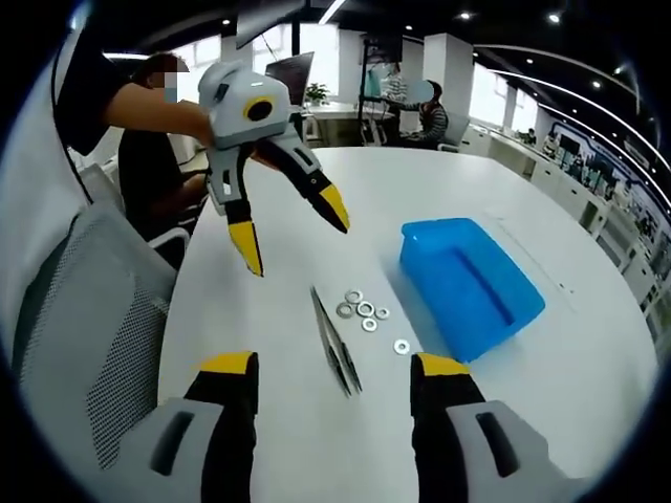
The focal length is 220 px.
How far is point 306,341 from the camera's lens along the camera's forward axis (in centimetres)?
19.4

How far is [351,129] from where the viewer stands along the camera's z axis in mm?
2391

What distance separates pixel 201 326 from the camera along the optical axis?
19.5 centimetres

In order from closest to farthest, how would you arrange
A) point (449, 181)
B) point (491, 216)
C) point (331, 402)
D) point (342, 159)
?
point (331, 402) < point (491, 216) < point (449, 181) < point (342, 159)

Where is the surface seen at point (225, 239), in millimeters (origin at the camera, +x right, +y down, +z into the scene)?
(-166, -25, 303)

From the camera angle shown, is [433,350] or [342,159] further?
[342,159]

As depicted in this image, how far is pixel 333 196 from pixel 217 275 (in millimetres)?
173

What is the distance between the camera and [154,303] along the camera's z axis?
0.685 ft

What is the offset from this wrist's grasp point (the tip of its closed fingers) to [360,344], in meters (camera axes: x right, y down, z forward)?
(0.018, 0.020, 0.068)

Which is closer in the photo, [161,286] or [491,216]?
[161,286]

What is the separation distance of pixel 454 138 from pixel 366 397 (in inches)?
95.66

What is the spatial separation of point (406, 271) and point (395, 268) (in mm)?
14

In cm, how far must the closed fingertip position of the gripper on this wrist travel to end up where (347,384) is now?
6.0

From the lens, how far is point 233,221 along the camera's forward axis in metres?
0.172

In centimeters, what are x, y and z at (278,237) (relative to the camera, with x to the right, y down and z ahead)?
(-8.3, -2.7, 30.8)

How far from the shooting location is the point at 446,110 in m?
1.643

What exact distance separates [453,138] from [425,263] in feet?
7.500

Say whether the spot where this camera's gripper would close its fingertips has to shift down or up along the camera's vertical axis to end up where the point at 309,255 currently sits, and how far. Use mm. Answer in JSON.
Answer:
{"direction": "up", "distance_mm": 63}

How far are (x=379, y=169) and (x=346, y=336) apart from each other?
0.450 meters

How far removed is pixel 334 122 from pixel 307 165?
276.1cm

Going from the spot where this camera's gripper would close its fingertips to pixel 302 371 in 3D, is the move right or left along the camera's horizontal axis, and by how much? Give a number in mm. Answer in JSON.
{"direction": "left", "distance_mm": 34}

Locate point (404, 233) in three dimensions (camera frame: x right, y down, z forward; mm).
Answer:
(76, -26, 242)

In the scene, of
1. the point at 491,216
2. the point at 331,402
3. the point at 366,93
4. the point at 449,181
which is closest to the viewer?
the point at 331,402

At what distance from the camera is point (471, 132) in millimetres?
2399

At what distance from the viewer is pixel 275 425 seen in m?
0.132

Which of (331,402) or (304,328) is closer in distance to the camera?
(331,402)

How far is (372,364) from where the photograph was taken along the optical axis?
0.178 metres
